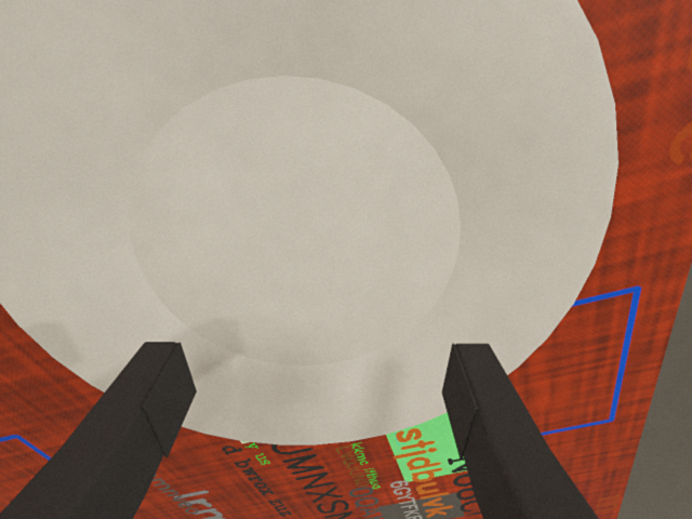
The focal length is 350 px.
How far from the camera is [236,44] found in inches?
3.60

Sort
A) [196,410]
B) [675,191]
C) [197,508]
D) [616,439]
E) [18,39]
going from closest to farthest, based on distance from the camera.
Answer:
[18,39]
[675,191]
[196,410]
[616,439]
[197,508]

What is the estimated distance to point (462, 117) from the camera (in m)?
0.10

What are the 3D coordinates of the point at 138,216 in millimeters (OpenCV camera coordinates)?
(-71, -15, 119)

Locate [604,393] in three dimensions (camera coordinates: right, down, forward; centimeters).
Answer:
(14.0, 7.2, 18.9)

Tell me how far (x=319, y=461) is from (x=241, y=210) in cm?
17.0

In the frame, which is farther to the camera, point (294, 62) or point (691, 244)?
point (691, 244)

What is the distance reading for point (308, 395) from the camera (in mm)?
165

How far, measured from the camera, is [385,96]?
102 millimetres

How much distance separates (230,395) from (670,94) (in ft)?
0.65

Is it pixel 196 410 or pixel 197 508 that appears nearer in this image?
pixel 196 410

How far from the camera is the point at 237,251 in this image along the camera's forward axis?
0.420ft

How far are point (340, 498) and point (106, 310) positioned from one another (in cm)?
20.1

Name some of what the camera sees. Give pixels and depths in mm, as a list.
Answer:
- plate (300,195): 118 mm

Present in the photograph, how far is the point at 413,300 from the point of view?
0.14 metres

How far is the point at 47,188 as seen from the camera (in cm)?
10.6

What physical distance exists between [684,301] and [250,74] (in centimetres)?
191.8

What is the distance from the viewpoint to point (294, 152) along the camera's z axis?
110 millimetres
